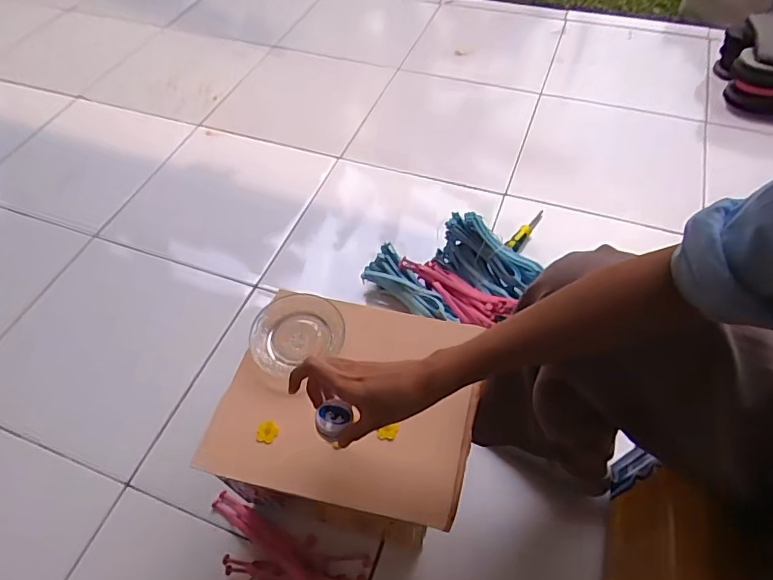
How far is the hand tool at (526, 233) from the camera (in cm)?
99.3
